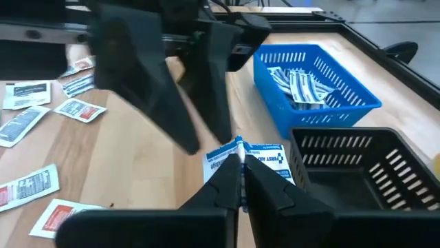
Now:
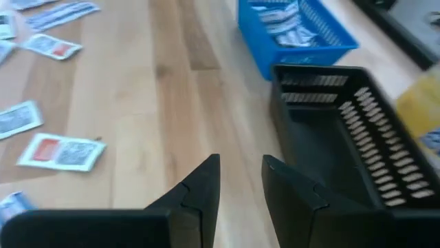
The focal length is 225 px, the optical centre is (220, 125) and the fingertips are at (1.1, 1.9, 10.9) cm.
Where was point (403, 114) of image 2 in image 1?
out of view
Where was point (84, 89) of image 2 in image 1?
[104, 151]
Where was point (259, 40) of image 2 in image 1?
[275, 100]
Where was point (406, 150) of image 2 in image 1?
out of view
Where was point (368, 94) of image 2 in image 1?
[398, 156]
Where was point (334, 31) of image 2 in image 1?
[354, 91]
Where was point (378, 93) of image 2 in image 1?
[410, 156]
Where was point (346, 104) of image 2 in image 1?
[373, 166]
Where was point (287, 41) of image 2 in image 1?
[303, 100]
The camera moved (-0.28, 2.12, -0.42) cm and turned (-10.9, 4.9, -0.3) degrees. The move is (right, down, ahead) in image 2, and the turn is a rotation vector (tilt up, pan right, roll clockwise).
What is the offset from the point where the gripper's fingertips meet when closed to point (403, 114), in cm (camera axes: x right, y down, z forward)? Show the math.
In image 1: out of view, so can't triangulate
Depth by eye ≈ 24.5 cm
Right of the camera ≈ 20.2 cm
Down from the camera ≈ -1.3 cm
From the fingertips = (right, down, depth) - fingertips = (20.2, -1.3, 24.5) - (1.1, 1.9, 10.9) = (19.1, -3.2, 13.6) cm
Is that point where the fingertips would close? no
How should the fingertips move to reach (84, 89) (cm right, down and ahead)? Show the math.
In image 1: (104, 151)
Lens distortion: small
With the camera's turn undone = (104, 151) rotated by (10.9, -4.9, 0.3) degrees = (79, 108)
Shift in y = 108 - 89 = 19 px
Pixels from centre = 108 - 125 = -17 px
Depth = (focal length × move down - pixels from centre × move ahead) / shift = (225 × 2.12 - (-17) × (-0.42)) / 19 = (477 - 7.14) / 19 = 469.86 / 19 = 24.7 cm
Right of the camera ≈ -15.1 cm
Down from the camera ≈ -4.0 cm
From the fingertips = (right, down, depth) - fingertips = (-15.1, -4.0, 24.7) - (1.1, 1.9, 10.9) = (-16.2, -5.9, 13.8) cm
Is that point where the fingertips would close? no
